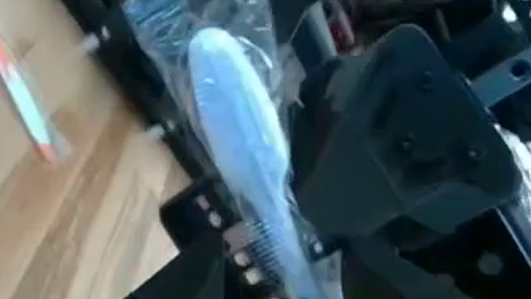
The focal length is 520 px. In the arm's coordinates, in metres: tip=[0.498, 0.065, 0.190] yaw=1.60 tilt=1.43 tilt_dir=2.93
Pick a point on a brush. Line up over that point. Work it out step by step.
Brush: pixel (264, 212)
Where the gripper would land: (283, 252)
Offset right in the picture: about -0.013 m
Offset up in the picture: about -0.001 m
Picture right, in the arm's axes = (cos(yaw), sin(yaw)) = (cos(1.60), sin(1.60)) = (-0.029, 1.000)
Picture up, in the arm's axes = (-sin(yaw), cos(yaw)) = (-1.000, -0.029)
Move = offset right * picture right + offset up * picture up = -0.013 * (-0.029, 1.000) + (-0.001) * (-1.000, -0.029) = (0.001, -0.013) m
Goal = tip + move = (0.498, 0.065) + (0.001, -0.013) = (0.499, 0.052) m
Length of the move = sqrt(0.001^2 + (-0.013)^2) = 0.013 m
Lined up before the move (within 0.02 m)? 0.013 < 0.02, so yes
